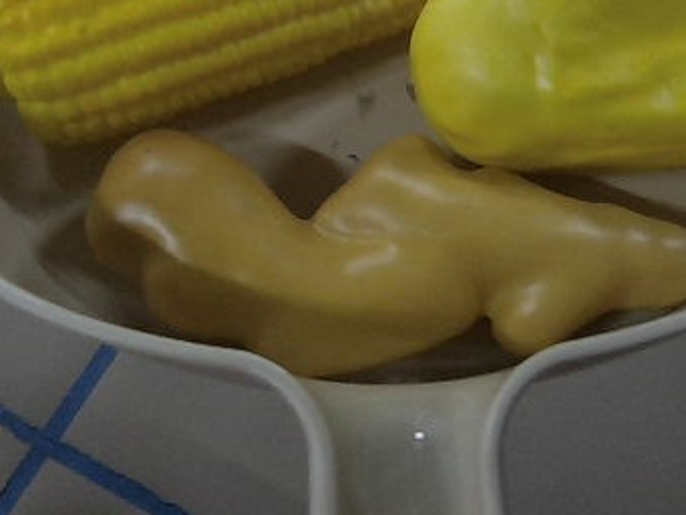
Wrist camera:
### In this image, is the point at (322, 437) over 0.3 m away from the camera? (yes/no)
no

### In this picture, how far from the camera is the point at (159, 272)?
~0.185 m

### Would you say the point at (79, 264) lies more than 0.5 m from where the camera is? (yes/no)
no

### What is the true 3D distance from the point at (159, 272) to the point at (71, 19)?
~0.057 m

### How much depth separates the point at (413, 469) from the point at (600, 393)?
~0.339 m

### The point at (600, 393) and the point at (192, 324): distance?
~0.344 m

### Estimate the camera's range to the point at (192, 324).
~0.187 m

